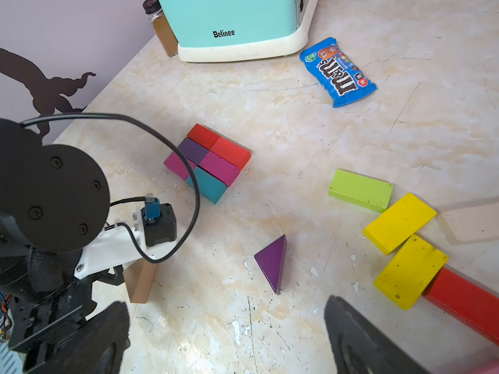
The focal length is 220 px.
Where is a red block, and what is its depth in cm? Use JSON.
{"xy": [478, 310], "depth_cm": 18.1}
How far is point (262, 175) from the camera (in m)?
0.319
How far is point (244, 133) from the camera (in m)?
0.364
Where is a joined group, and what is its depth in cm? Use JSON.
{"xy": [208, 160], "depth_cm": 34.4}
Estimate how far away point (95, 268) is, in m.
0.197
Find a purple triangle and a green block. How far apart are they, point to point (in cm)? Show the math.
Purple triangle: at (273, 261), depth ≈ 23.5 cm
Green block: at (361, 189), depth ≈ 25.2 cm
Offset across the image ≈ 12.7 cm
Depth offset = 25.2 − 23.5 = 1.7 cm
Distance = √(offset across the image² + depth offset²) = √(12.7² + 1.7²) = 12.8 cm
